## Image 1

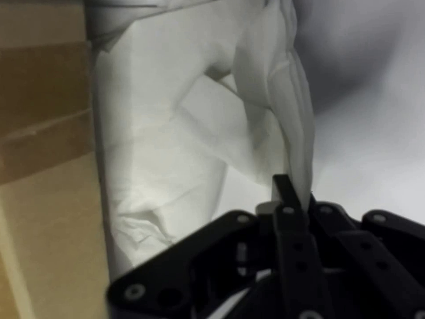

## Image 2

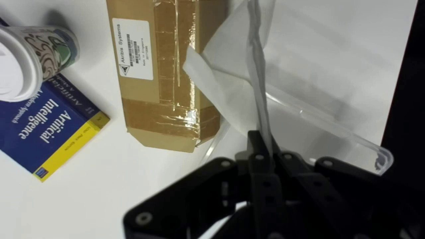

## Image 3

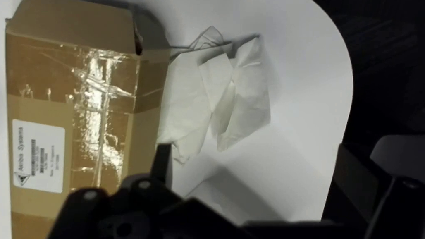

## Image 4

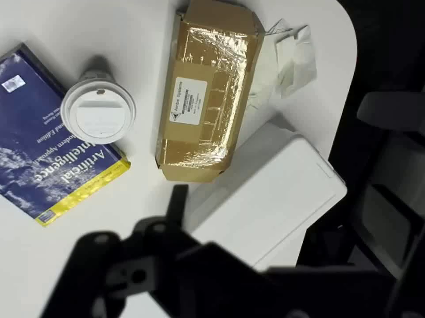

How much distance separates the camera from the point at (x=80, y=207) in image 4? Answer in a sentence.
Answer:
It's roughly 62.8 centimeters from the lens.
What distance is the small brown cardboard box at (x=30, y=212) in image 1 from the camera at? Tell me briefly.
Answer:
Roughly 13.2 centimeters.
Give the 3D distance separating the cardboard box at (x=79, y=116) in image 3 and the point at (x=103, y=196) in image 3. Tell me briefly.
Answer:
About 19.7 centimeters.
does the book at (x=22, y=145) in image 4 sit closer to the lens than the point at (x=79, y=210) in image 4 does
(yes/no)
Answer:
Yes.
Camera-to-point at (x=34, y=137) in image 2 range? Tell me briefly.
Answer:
Close to 41.4 centimeters.
